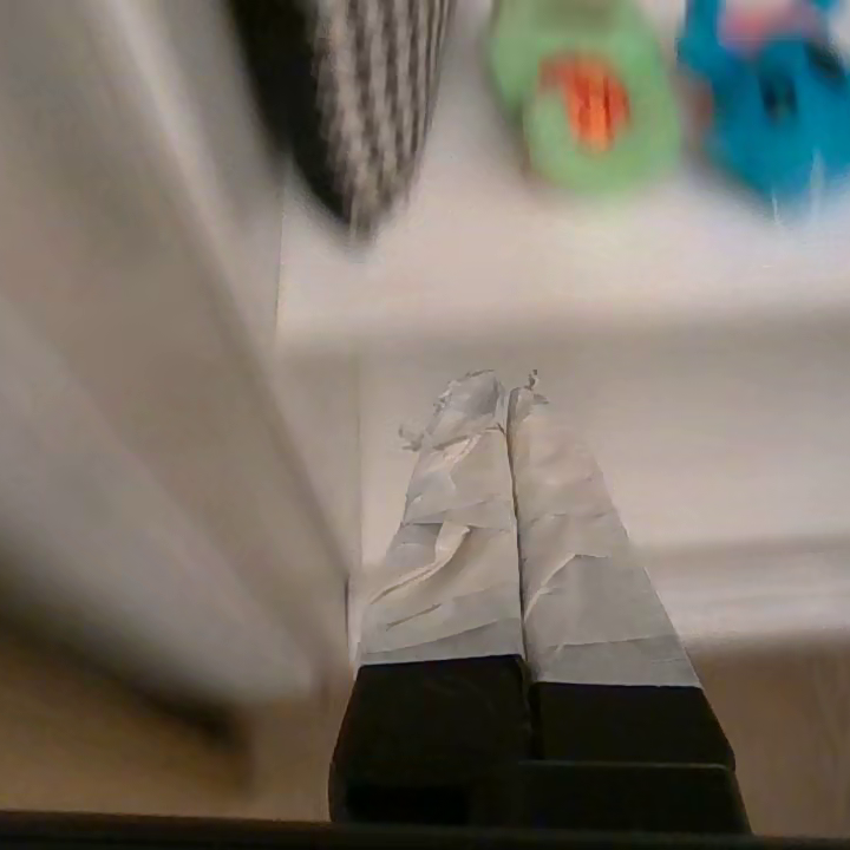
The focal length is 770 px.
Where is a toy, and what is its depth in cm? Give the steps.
Pixel: (573, 48)
Endpoints: (498, 95), (672, 95)
Apparent size = 672 − 498 = 174 px
Real size ≈ 11.3 cm
Depth = focal length × real size / apparent size = 770 × 11.3 / 174 = 50.0 cm
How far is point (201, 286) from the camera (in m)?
0.415
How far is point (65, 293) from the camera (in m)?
0.324
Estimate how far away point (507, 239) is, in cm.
50.8
